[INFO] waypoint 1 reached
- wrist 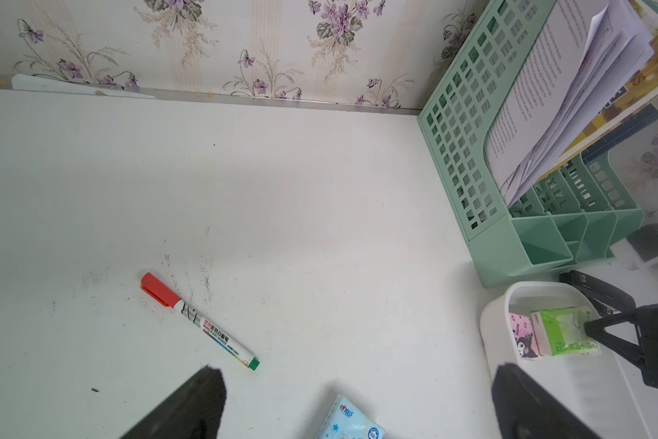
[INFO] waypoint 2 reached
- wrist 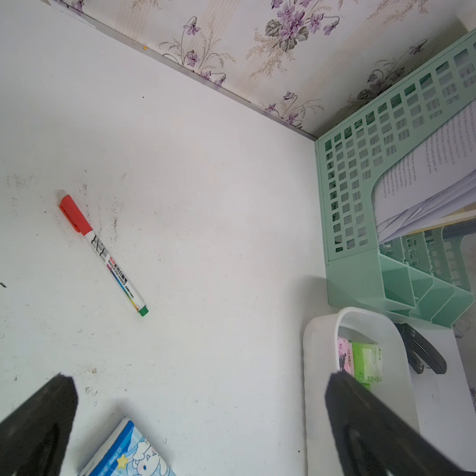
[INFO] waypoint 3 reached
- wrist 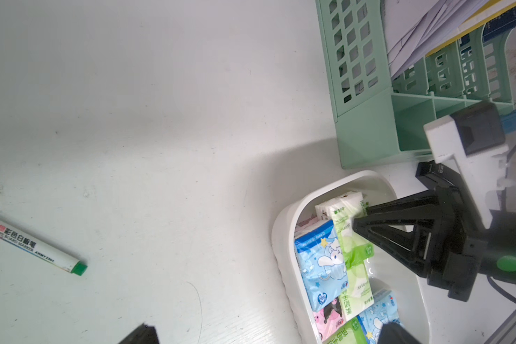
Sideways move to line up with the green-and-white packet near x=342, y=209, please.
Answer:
78 mm right to line up with the green-and-white packet near x=342, y=209.
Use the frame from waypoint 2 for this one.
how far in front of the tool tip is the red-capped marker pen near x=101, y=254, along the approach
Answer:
179 mm ahead.
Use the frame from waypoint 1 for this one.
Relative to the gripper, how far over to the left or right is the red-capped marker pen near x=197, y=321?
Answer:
Close to 164 mm left.
